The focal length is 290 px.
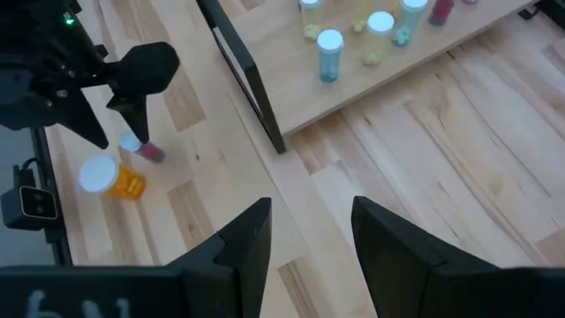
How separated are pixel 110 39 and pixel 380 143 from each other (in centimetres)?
47.1

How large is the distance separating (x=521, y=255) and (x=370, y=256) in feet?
1.074

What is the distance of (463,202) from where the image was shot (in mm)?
332

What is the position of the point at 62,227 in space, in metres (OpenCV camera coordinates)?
(-0.300, 0.091, 0.376)

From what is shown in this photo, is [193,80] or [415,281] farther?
[193,80]

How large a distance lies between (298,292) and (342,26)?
33.7 centimetres

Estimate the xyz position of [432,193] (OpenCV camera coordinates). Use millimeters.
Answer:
(172, 42, 340)

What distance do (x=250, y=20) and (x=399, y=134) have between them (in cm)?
25.8

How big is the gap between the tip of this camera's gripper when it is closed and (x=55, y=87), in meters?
0.230

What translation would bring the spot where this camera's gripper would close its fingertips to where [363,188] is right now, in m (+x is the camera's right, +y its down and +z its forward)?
(0.082, 0.018, 0.241)

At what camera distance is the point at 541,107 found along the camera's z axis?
360mm

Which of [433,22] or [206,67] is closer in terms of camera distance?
[433,22]

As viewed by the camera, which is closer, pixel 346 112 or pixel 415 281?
pixel 415 281

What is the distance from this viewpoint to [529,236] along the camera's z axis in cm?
31.3

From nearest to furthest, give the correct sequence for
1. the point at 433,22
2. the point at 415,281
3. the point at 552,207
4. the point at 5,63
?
the point at 415,281 < the point at 5,63 < the point at 552,207 < the point at 433,22

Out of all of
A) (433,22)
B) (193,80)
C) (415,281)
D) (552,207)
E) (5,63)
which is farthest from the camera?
(193,80)

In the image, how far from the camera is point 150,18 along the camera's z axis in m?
0.486

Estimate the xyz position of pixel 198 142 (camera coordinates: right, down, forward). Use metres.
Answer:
(-0.124, -0.023, 0.397)

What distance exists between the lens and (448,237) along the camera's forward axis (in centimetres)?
32.2

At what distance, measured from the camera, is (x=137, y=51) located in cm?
26.5

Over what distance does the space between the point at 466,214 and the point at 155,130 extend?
16.50 inches

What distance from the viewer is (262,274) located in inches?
3.40

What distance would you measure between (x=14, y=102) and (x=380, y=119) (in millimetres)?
365

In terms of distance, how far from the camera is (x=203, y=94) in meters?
0.422

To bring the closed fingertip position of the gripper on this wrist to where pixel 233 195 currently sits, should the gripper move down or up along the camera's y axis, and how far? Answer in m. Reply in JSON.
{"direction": "down", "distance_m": 0.028}

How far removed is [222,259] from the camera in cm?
6.1

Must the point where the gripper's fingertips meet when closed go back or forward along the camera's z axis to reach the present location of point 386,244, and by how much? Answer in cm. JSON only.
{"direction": "back", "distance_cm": 3.4}
